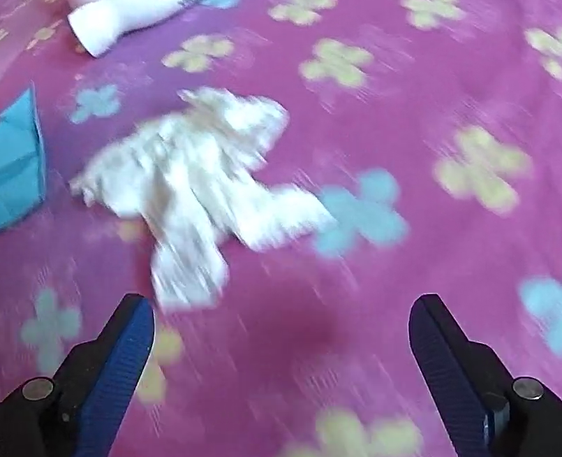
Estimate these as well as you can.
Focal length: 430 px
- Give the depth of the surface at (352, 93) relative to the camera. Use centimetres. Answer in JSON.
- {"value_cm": 20.0}
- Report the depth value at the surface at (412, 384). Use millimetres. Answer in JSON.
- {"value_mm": 132}
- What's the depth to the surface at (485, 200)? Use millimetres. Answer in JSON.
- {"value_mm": 157}
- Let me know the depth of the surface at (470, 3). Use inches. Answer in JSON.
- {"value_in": 8.5}
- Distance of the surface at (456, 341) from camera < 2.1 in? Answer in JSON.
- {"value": false}
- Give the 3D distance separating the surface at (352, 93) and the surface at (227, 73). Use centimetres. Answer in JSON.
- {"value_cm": 7.4}
